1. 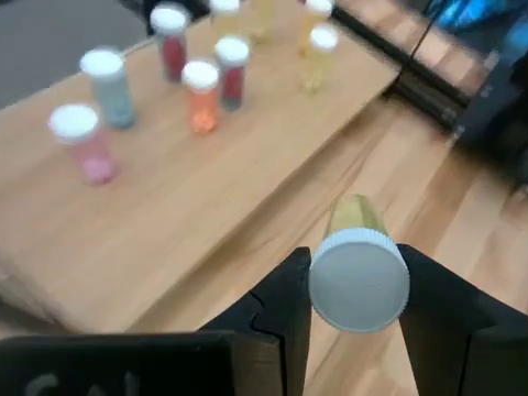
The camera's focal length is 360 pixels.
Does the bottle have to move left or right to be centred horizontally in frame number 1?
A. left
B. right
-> B. right
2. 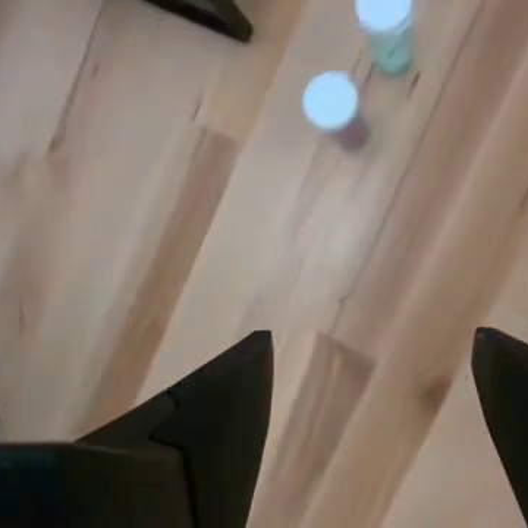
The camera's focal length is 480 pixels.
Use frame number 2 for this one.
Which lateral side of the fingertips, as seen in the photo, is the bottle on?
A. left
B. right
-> B. right
